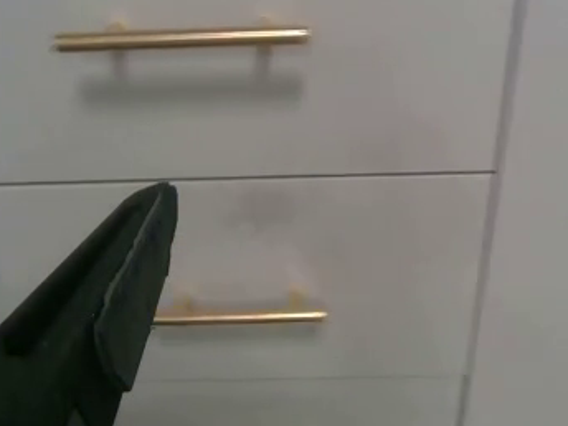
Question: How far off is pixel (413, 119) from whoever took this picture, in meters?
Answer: about 0.351 m

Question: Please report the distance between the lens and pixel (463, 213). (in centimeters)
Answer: about 39.3 cm

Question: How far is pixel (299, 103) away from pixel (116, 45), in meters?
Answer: about 0.114 m

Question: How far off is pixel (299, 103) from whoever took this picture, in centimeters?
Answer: about 35.2 cm

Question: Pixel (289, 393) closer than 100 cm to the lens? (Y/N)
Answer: Y

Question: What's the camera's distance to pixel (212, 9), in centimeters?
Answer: about 32.0 cm

